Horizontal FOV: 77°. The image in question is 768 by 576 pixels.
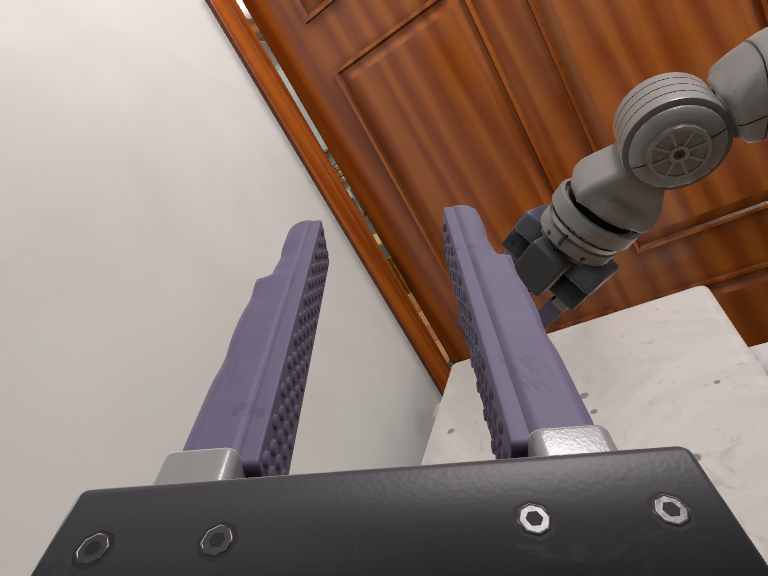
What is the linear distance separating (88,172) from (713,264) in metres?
1.031

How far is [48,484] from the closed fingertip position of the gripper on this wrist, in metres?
0.433

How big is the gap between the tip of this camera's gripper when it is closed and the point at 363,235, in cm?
90.0

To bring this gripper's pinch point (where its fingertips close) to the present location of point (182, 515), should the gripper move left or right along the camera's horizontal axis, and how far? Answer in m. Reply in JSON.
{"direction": "left", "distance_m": 0.025}

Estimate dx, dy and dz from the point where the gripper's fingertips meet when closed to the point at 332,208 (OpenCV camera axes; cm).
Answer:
(-10.7, -14.7, 83.0)

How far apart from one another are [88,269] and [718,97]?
0.588 meters

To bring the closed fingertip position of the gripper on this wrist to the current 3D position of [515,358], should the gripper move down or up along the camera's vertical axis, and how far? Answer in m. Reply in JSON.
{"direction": "down", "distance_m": 0.032}

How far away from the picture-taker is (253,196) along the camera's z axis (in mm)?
806

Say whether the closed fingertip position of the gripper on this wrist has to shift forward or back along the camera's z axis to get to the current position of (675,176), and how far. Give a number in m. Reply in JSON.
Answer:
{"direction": "forward", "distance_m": 0.138}

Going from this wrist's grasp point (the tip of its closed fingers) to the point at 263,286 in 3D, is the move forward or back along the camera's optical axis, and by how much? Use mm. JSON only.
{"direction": "back", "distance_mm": 40}

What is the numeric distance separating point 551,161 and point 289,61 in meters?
0.573

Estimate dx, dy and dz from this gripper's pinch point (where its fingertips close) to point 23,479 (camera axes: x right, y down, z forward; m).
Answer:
(-0.307, 0.181, 0.240)

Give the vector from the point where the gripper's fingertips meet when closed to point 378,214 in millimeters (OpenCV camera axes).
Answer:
(-13, -148, 919)

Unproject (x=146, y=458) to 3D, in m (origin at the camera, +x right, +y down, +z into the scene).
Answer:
(-0.248, 0.178, 0.500)

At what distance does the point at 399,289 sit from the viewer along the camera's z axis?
1113 millimetres

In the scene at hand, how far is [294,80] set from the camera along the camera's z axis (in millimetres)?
1014

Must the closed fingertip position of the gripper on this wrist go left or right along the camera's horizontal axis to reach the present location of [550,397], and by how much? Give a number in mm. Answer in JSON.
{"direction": "right", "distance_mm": 29}

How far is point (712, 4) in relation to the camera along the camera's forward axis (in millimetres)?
736

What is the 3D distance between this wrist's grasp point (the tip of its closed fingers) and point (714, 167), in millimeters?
258

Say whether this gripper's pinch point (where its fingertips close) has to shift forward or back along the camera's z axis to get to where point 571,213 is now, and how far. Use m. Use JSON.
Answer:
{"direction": "forward", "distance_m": 0.182}
